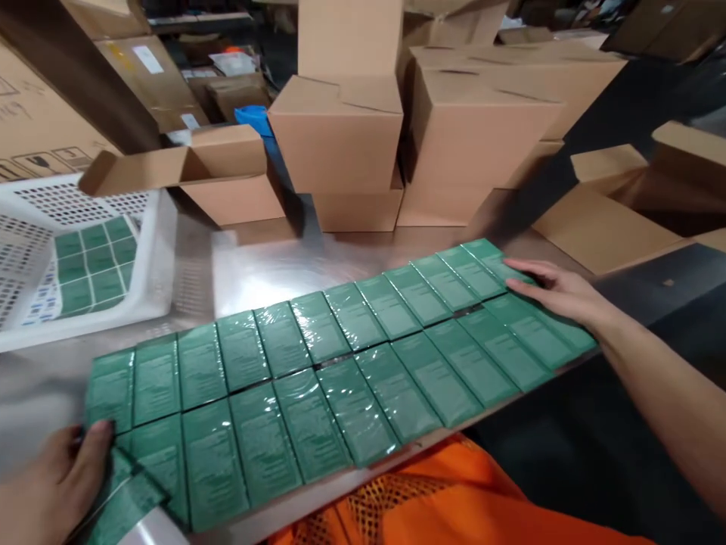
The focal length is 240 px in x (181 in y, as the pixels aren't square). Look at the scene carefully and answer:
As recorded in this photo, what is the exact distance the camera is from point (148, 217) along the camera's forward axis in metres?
0.34

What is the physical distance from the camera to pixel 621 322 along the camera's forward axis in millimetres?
279

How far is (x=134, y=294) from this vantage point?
26.3cm

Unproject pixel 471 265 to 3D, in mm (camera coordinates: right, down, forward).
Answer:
(171, -16, 385)

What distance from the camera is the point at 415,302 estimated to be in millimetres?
344

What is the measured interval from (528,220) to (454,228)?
0.24 meters

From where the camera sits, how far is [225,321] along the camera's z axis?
324mm

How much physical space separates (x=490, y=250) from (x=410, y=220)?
6.24 inches

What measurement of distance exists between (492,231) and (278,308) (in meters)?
0.55

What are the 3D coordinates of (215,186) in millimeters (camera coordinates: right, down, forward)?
(-302, -232, 470)

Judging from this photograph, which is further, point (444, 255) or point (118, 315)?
point (444, 255)

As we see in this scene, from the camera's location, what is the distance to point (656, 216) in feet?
1.37

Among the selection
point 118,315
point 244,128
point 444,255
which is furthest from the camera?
point 244,128

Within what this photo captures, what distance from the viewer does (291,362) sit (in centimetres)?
29.4

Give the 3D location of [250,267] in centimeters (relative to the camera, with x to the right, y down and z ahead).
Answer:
(-25.4, -1.6, 52.3)

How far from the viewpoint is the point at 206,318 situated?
0.37 m

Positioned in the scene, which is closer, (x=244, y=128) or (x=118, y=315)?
(x=118, y=315)

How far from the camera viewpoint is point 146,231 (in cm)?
32.2

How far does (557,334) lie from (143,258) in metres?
0.55

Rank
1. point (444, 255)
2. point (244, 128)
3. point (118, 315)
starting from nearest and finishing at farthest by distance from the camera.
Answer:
point (118, 315), point (444, 255), point (244, 128)

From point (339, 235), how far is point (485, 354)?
13.51 inches

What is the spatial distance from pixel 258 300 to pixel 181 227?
0.858 ft
